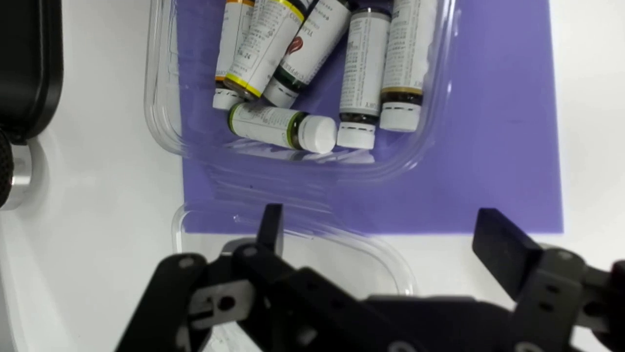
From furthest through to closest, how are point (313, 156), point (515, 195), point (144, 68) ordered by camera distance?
point (144, 68), point (313, 156), point (515, 195)

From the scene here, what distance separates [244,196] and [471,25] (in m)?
0.187

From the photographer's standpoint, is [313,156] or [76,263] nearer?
[313,156]

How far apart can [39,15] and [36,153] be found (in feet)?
0.485

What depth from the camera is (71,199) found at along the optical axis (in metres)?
0.375

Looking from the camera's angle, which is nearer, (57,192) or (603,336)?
(603,336)

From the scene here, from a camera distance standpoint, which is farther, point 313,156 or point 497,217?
point 313,156

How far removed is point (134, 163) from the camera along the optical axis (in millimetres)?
330

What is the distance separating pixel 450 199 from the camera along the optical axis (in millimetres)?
206

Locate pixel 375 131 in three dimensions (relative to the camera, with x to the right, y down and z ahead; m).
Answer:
(0.038, -0.029, 0.221)

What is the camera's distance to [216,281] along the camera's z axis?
0.110 m

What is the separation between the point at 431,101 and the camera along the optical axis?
0.208 m

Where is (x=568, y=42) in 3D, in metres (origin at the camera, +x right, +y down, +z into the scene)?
(0.127, -0.068, 0.180)

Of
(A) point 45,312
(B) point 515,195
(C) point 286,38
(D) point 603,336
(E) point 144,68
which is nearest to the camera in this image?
(D) point 603,336

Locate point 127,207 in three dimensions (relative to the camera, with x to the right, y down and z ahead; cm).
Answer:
(-17.4, 2.8, 33.5)

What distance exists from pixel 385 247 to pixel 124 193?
0.251 meters

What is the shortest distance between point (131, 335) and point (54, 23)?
1.405ft

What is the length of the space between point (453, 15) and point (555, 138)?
0.283ft

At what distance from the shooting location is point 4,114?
1.215 ft

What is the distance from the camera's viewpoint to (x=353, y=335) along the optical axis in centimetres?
7.3

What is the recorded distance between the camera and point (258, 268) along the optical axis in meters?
0.107

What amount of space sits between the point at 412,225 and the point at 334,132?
7.3 cm

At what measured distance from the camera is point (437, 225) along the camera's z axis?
0.687 feet
